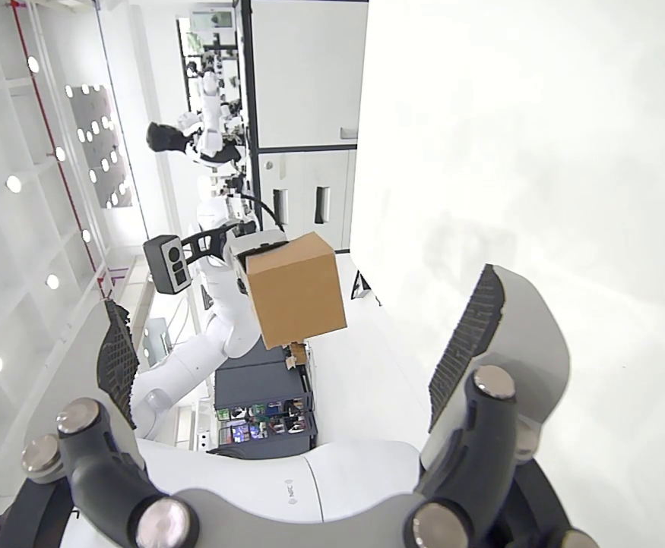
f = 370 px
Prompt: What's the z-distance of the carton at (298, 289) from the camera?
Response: ~0.333 m

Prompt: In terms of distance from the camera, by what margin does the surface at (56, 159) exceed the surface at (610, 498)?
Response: ~5.518 m

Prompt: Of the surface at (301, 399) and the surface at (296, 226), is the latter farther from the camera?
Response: no

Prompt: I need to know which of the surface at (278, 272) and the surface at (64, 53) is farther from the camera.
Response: the surface at (64, 53)

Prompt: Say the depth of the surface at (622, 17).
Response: ~0.255 m

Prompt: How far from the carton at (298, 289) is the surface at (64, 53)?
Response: ~7.836 m

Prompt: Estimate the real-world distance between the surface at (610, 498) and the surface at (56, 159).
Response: ~7.685 m

